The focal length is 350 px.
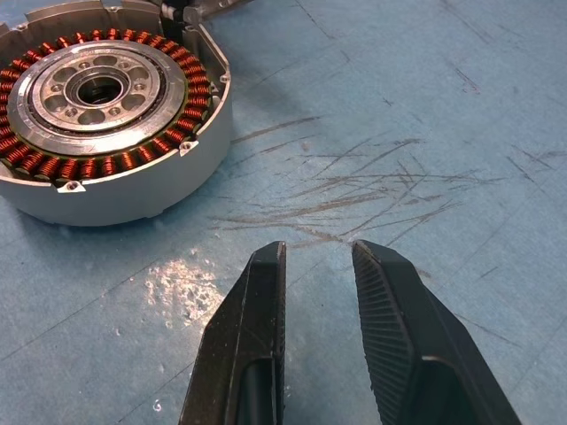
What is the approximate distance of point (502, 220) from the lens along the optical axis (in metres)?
0.147

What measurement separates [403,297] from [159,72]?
119mm

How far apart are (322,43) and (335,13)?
0.104ft

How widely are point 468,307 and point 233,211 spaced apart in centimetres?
9.6

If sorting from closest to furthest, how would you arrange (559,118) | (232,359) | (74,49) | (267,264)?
(232,359) → (267,264) → (74,49) → (559,118)

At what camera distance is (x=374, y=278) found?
0.271ft

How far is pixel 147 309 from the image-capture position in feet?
0.391

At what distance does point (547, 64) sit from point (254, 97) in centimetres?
17.5

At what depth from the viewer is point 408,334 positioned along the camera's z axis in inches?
2.45

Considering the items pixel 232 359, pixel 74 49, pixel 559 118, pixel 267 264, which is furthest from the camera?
pixel 559 118

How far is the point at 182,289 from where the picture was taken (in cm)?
12.3

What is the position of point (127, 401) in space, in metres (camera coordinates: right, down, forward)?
(-0.046, 0.058, 0.106)

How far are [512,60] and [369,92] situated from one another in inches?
3.78

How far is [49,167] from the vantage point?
0.111 metres

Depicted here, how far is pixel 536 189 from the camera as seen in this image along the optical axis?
0.514 feet

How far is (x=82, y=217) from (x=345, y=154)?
10.8cm

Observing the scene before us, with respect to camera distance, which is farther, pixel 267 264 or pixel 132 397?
pixel 132 397

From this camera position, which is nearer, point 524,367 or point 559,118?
point 524,367

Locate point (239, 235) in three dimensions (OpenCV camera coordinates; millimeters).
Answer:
(-15, 8, 135)

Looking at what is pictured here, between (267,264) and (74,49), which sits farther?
(74,49)

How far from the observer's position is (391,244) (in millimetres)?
138

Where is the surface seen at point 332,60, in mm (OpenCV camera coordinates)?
(30, -83, 189)

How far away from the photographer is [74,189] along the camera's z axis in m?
0.102
